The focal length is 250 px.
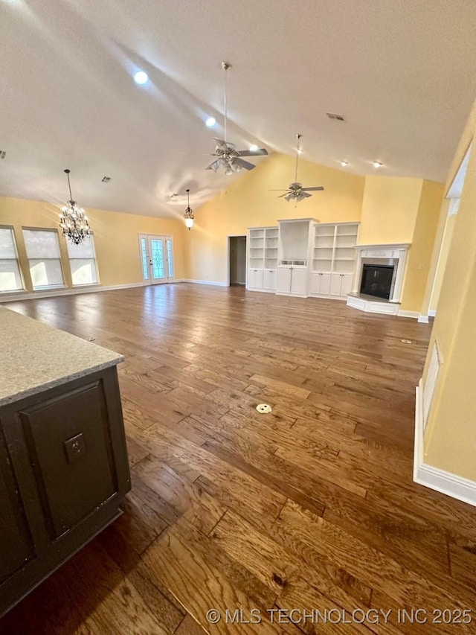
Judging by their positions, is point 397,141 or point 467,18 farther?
point 397,141

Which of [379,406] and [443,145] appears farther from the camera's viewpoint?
[443,145]

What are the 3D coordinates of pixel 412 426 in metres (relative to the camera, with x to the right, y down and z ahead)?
(1.45, 0.90, 2.11)

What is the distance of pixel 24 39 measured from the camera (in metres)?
3.38

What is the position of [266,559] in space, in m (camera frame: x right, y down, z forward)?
(0.13, 1.11, 1.17)

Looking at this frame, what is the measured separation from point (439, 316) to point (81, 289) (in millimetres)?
9371

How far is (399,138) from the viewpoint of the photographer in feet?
11.1

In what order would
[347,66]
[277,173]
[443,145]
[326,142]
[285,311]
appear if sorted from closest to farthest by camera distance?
1. [347,66]
2. [443,145]
3. [326,142]
4. [285,311]
5. [277,173]

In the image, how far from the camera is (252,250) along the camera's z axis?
9258mm

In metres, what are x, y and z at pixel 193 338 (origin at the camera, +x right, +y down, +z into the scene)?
(-0.72, 0.34, 4.12)

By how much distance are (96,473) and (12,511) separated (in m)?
0.33

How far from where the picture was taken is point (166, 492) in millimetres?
1505

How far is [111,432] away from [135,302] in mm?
6134

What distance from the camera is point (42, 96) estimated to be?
13.8 feet

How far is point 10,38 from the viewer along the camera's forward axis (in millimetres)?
3318

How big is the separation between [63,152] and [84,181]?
50.3 inches

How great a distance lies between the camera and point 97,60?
12.7ft

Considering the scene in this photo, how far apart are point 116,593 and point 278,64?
421cm

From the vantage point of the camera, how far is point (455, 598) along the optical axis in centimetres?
104

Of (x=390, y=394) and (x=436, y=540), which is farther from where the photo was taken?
(x=390, y=394)

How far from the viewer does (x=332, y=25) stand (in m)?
1.90

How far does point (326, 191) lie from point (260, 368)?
647 centimetres

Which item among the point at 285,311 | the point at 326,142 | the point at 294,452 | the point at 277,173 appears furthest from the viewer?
the point at 277,173
